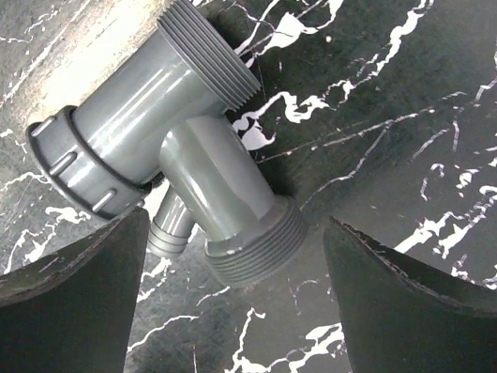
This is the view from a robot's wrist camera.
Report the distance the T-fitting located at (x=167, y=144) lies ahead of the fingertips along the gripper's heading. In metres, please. ~0.038 m.
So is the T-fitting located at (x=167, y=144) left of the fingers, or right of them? Left.
